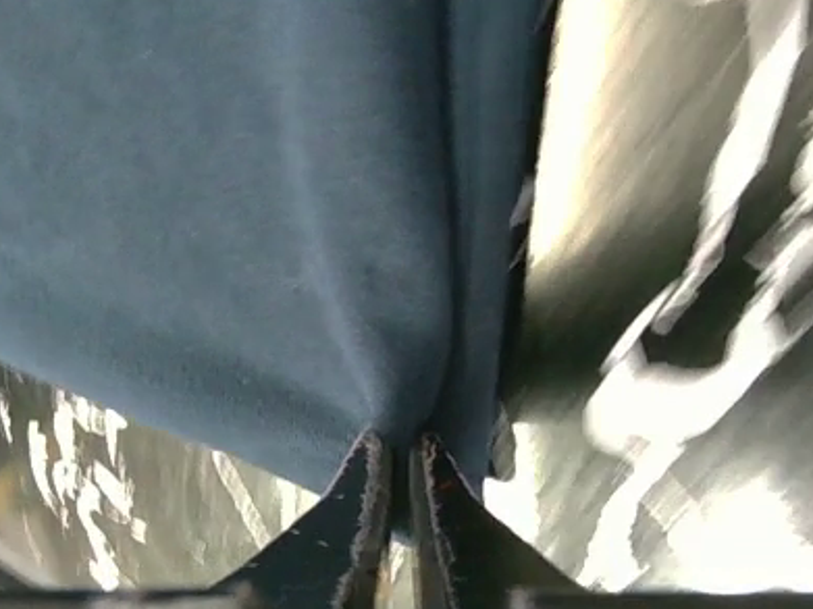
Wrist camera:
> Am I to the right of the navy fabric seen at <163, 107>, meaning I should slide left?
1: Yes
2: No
1: Yes
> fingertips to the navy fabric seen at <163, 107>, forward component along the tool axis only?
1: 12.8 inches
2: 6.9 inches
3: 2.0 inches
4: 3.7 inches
3: 2.0 inches
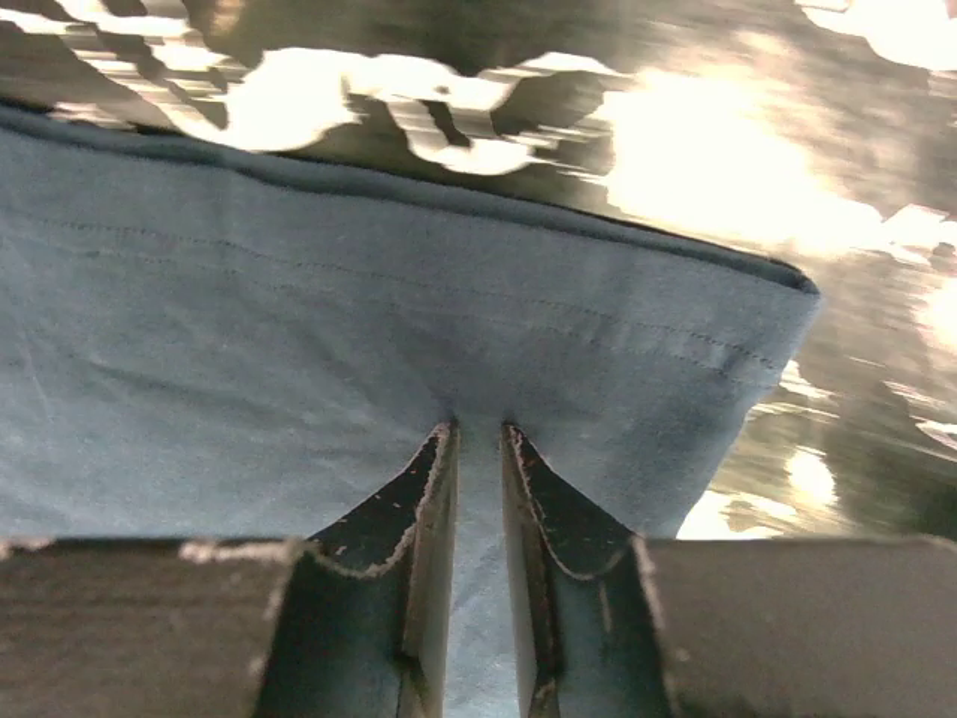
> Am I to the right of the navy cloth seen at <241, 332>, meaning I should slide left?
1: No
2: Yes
2: Yes
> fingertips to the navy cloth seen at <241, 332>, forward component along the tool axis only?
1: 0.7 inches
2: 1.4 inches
1: 0.7 inches
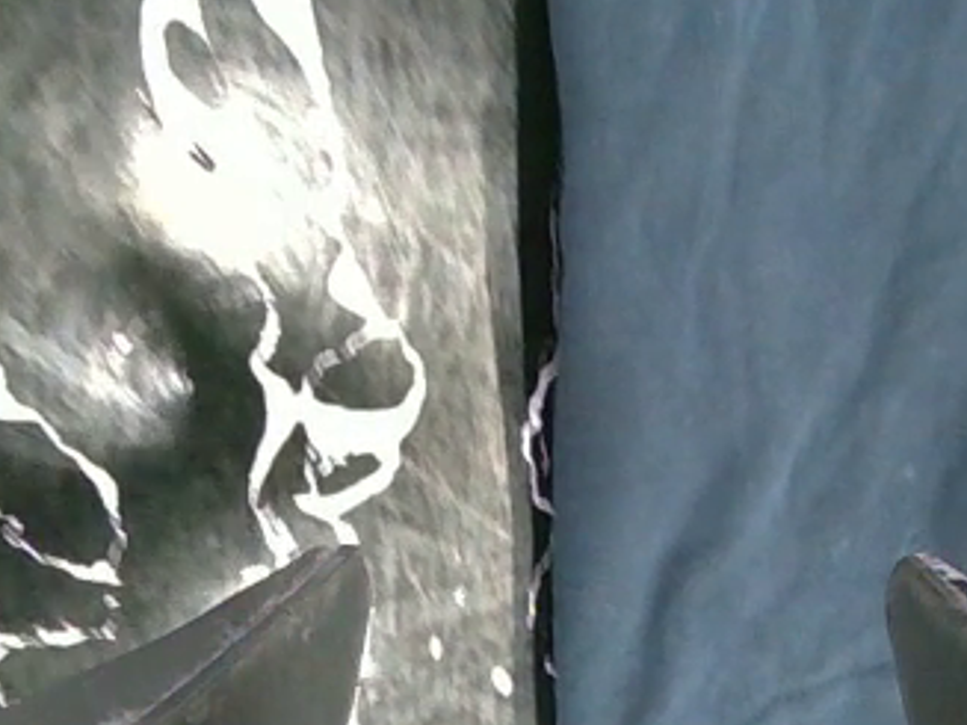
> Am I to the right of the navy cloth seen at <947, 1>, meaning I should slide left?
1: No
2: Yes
1: No
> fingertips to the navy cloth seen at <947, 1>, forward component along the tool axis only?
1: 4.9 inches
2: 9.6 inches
1: 4.9 inches
